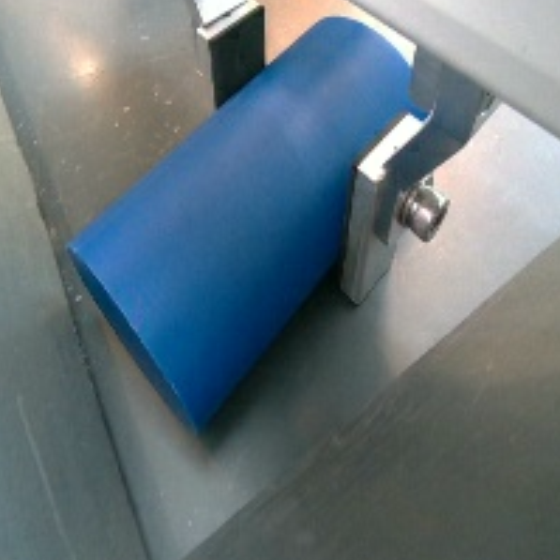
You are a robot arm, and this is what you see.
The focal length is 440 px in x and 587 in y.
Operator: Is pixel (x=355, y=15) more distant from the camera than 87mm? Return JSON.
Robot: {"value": true}
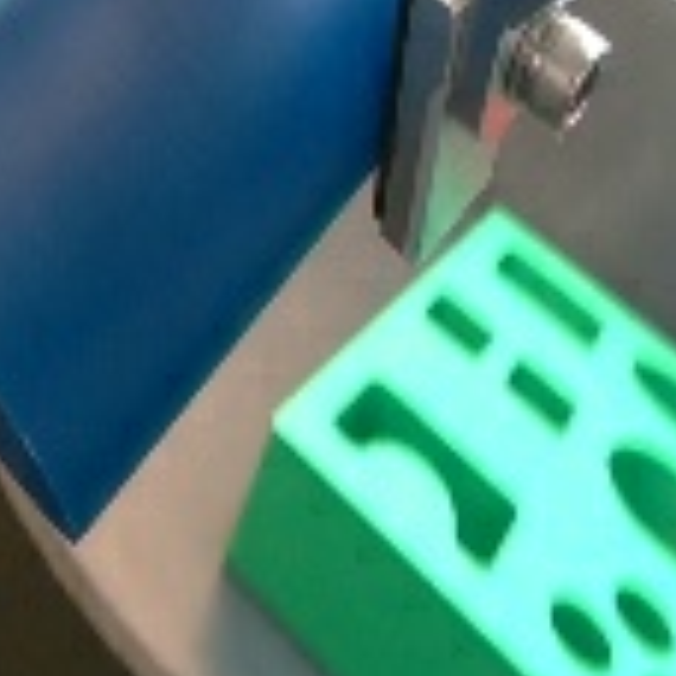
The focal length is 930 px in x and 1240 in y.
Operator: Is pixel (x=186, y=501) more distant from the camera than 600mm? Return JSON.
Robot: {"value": false}
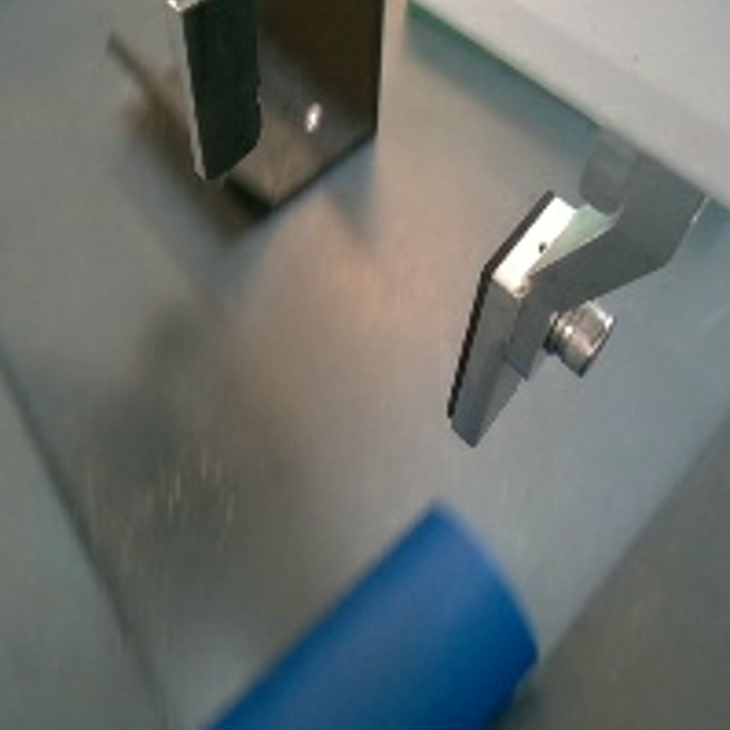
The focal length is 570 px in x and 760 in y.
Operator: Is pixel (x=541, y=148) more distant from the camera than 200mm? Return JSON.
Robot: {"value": true}
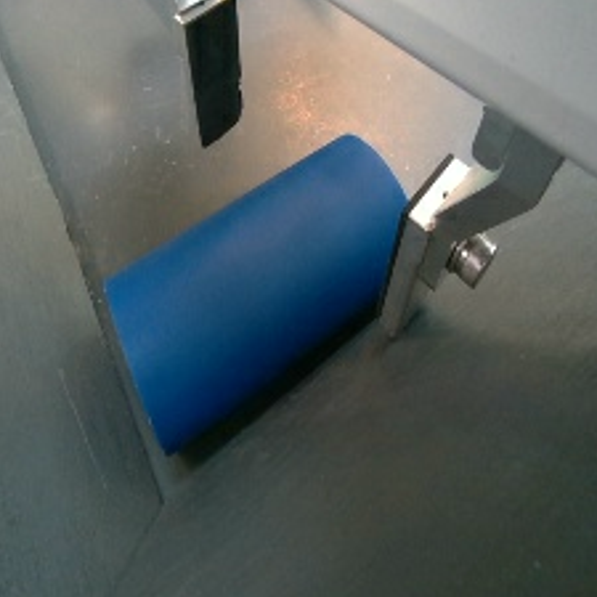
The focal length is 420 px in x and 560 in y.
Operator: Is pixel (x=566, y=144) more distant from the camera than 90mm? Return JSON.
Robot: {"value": false}
